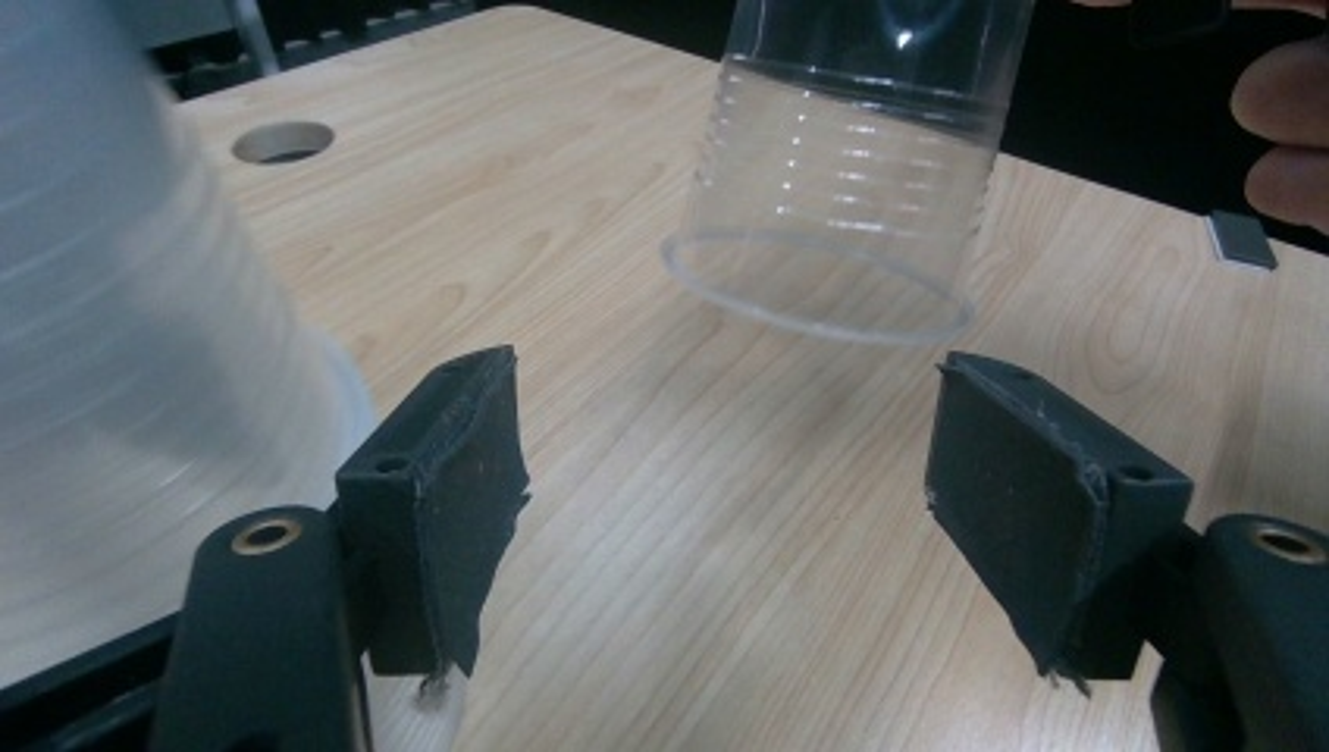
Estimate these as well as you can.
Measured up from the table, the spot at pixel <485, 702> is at 0 mm.
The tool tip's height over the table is 85 mm.
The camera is 170 mm above the table.
